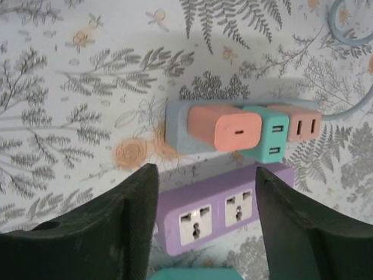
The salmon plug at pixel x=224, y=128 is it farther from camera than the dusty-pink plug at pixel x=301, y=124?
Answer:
no
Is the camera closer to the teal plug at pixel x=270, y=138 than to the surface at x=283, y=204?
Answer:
no
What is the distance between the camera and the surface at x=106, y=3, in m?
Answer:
0.213 meters, roughly.
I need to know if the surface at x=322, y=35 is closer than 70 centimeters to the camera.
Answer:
yes
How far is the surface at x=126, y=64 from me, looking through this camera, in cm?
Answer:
Roughly 23.1 centimeters from the viewpoint.
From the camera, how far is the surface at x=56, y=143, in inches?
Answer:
Estimated at 8.8 inches.
